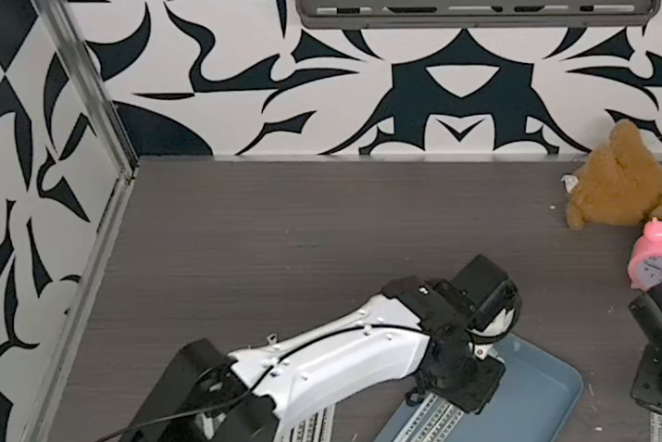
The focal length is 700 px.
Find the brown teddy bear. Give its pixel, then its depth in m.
(623, 182), 1.076 m
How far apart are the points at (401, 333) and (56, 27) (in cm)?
77.6
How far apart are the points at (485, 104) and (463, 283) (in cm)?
54.2
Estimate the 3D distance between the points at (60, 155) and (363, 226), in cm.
47.4
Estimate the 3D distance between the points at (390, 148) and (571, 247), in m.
0.38
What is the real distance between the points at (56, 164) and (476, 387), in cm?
72.9
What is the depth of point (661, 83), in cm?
116.2
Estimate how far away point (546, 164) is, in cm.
126.7
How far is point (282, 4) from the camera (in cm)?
104.2
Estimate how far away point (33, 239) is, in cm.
100.1
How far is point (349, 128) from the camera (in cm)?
123.5
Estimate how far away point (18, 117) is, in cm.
96.1
